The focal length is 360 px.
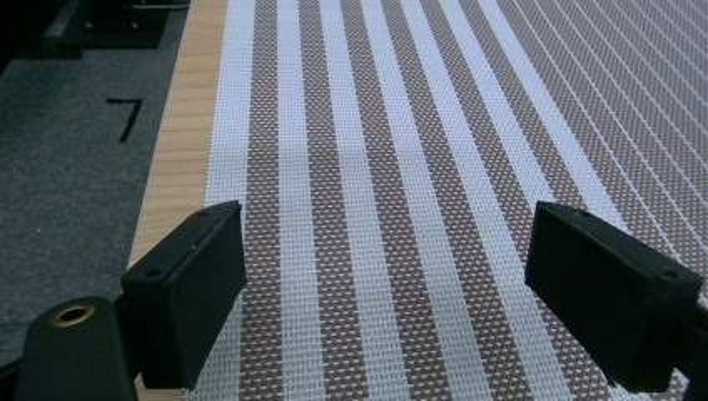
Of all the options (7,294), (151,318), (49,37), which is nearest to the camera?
(151,318)

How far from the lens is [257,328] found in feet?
0.342

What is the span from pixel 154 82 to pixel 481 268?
1.187m

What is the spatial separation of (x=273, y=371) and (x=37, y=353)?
2.25 inches

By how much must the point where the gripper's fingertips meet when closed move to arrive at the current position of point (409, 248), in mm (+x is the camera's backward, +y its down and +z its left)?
(-7, 8, -9)

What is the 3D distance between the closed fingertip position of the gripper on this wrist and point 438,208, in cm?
2.7

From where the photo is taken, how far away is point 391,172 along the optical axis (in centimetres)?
13.6

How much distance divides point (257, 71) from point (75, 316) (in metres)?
0.127

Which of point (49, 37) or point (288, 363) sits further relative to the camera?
point (49, 37)

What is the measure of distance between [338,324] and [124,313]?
58 mm

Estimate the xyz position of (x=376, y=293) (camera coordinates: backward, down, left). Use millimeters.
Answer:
(-112, 28, -7)

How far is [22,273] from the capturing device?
0.735 meters

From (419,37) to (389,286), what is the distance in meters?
0.132

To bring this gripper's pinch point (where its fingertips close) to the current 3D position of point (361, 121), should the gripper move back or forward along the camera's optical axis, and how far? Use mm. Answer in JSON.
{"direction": "forward", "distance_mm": 36}

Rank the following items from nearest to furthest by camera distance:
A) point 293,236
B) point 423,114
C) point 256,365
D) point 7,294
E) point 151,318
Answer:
point 151,318 < point 256,365 < point 293,236 < point 423,114 < point 7,294

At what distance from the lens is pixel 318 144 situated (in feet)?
0.465

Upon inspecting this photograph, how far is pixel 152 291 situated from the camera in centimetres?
6.2

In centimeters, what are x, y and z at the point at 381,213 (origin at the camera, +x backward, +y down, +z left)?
(-12.7, 0.4, -1.0)

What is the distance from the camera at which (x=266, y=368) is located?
9.9 cm

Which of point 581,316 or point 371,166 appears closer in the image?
point 581,316

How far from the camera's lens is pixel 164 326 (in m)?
0.064

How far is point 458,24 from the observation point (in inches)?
7.57

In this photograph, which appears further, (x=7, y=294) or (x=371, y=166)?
(x=7, y=294)

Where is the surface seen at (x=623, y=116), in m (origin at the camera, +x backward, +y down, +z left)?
(-0.162, -0.038, -0.122)

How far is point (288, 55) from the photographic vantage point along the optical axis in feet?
0.556

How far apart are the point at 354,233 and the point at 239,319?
4.5 cm

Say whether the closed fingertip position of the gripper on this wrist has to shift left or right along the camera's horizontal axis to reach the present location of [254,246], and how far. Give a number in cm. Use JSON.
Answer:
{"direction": "left", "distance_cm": 4.2}
